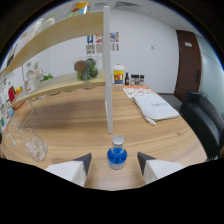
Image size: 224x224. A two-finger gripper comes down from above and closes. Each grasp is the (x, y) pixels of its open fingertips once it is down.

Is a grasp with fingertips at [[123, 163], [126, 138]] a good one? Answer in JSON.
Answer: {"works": true}

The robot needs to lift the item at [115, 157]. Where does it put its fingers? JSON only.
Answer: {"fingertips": [[102, 150], [132, 151]]}

